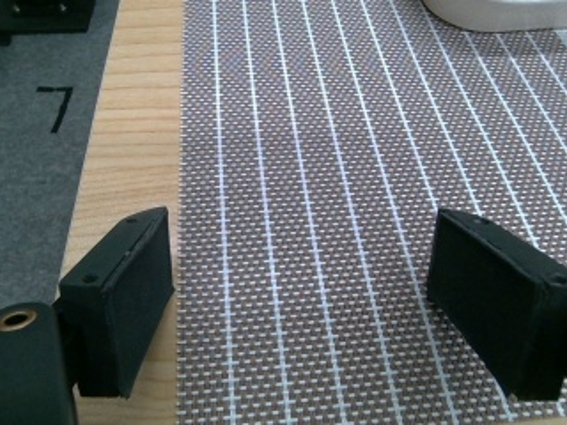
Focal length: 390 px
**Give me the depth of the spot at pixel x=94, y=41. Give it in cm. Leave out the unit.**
111.3

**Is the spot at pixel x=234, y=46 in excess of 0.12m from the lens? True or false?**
True.

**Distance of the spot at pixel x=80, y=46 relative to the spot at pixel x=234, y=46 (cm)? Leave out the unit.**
119.0

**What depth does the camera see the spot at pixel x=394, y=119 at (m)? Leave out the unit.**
0.134

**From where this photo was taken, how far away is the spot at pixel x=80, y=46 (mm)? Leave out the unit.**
1100

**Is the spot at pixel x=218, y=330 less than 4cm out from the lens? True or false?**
False.

